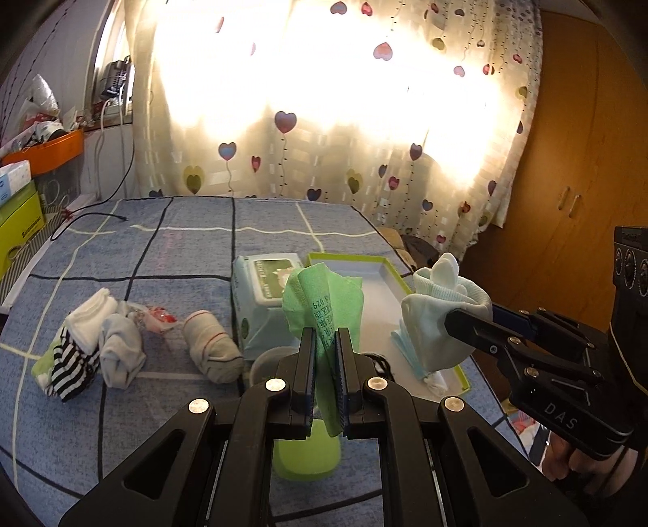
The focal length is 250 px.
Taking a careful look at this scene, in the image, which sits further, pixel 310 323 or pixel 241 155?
pixel 241 155

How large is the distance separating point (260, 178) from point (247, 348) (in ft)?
1.796

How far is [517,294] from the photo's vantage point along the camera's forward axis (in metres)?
0.767

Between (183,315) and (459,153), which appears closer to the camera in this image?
(183,315)

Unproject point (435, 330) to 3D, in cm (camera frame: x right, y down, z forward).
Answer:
(7.7, 4.0, 15.2)

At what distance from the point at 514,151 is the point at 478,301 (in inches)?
37.05

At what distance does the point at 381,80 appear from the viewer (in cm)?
55.5

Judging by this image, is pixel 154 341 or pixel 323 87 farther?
pixel 323 87

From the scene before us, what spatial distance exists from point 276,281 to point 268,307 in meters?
0.042

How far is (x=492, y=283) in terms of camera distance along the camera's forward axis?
873 millimetres

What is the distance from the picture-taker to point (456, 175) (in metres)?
0.789

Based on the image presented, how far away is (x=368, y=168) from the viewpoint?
698mm

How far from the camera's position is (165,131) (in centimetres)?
45.1

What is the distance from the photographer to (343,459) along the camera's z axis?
0.192 m

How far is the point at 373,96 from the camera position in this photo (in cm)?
58.6

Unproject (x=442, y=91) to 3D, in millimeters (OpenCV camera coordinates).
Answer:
(401, -602, 593)

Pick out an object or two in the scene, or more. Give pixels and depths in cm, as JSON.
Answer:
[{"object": "green cloth", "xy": [324, 300], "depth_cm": 12.1}]

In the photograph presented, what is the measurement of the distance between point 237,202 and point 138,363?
0.441m
